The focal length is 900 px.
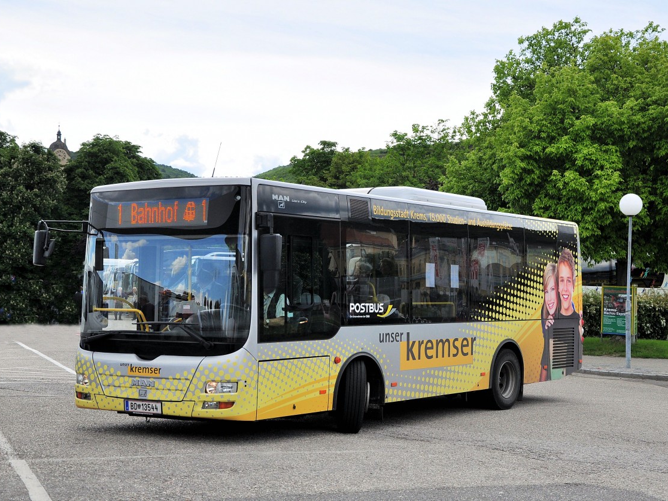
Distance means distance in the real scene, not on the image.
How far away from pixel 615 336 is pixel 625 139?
19.4 feet

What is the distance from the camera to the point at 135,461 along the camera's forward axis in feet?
27.4

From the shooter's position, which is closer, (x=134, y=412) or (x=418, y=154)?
(x=134, y=412)

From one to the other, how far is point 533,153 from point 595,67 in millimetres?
6172

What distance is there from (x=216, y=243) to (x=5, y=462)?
9.94 feet

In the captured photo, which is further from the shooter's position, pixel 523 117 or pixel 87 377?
pixel 523 117

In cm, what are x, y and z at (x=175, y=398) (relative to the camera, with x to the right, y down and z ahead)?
(-167, 156, 945)

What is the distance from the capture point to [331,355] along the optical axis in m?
10.4

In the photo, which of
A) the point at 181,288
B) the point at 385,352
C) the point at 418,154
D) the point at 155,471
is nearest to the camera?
the point at 155,471

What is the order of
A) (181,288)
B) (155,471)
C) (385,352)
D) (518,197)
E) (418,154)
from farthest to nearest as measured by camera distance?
(418,154)
(518,197)
(385,352)
(181,288)
(155,471)

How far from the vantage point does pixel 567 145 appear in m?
26.5

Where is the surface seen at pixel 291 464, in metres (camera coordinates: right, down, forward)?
(-0.40, 2.02, 8.48)

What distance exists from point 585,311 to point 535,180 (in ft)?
22.3

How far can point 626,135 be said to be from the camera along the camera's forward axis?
26.3 m

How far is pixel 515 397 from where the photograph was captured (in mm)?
14140

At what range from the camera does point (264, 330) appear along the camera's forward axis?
962 cm

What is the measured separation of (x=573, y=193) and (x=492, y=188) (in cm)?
932

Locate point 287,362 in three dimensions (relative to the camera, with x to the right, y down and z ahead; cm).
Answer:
(-52, 123, 987)

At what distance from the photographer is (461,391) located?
1277cm

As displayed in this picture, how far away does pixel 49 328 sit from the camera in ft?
155

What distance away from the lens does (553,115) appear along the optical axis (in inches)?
1084

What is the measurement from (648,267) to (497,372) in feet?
56.9

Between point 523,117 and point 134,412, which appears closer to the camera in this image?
point 134,412
